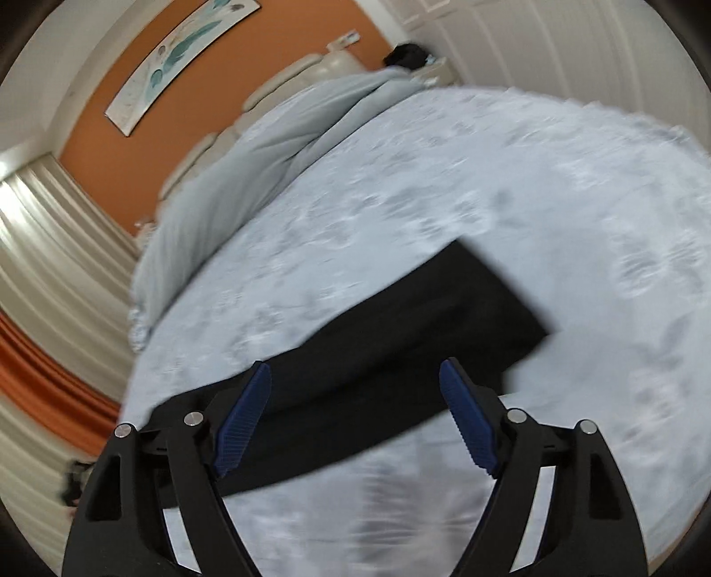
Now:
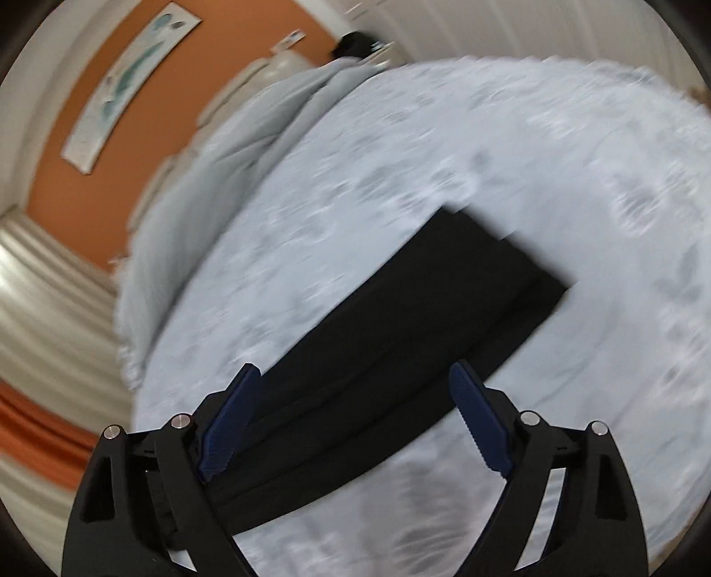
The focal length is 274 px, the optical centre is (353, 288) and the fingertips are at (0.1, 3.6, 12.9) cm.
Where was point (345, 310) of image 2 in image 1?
[353, 315]
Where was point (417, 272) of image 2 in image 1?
[422, 293]
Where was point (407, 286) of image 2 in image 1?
[411, 305]
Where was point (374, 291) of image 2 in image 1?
[381, 303]
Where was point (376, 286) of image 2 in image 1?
[384, 299]
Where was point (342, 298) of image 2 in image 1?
[352, 305]
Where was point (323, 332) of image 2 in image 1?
[329, 332]
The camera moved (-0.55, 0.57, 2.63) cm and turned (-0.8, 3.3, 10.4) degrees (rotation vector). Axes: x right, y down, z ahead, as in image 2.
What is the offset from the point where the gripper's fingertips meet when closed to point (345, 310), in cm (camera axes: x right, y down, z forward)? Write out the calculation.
Same point in image 1: (353, 315)
Lens distortion: small
With the camera's turn undone = (353, 315) rotated by (0.8, -3.3, -10.4) degrees = (342, 312)
Shift in x = 342 − 345 = -3 px, too small to triangulate
Depth by eye ≈ 26.7 cm
Right of the camera = (x − centre x) × depth ÷ focal length = (345 − 353) × 26.7 ÷ 274 = -0.8 cm
Down from the camera = (y − centre y) × depth ÷ focal length = (310 − 288) × 26.7 ÷ 274 = 2.1 cm
Offset = (right, down, depth) − fingertips = (-0.8, 2.1, 26.7) − (0.1, 3.6, 12.9) = (-0.9, -1.5, 13.8) cm
If I closed now, would that point be between the fingertips? no
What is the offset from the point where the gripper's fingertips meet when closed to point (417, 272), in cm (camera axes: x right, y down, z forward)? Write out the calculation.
Same point in image 1: (422, 293)
Lens distortion: small
With the camera's turn undone = (422, 293) rotated by (0.8, -3.3, -10.4) degrees = (405, 278)
Shift in x = 405 − 417 = -12 px
Pixels from centre = 405 − 353 = 52 px
Depth = (focal length × move right − pixels from centre × move ahead) ÷ shift = (274 × (-0.55) − 52 × 2.63) ÷ (-12) = (-150.7 − 136.76) ÷ (-12) = -287.46 ÷ (-12) = 24.0 cm
Right of the camera = (x − centre x) × depth ÷ focal length = (417 − 353) × 24.0 ÷ 274 = 5.6 cm
Down from the camera = (y − centre y) × depth ÷ focal length = (272 − 288) × 24.0 ÷ 274 = -1.4 cm
Offset = (right, down, depth) − fingertips = (5.6, -1.4, 24.0) − (0.1, 3.6, 12.9) = (5.5, -5.0, 11.1) cm
If I closed now, would that point be between the fingertips? no
